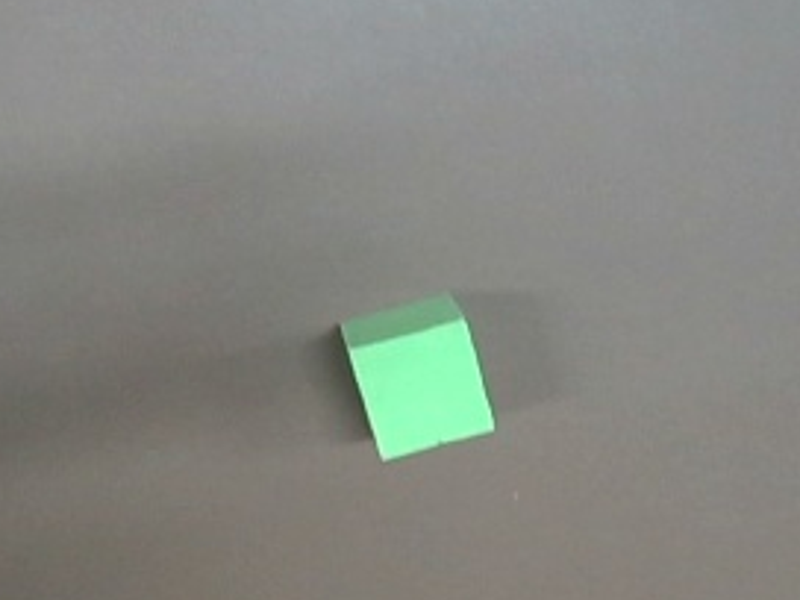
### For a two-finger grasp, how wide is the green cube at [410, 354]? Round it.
6 cm

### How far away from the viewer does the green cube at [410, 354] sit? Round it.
56 cm

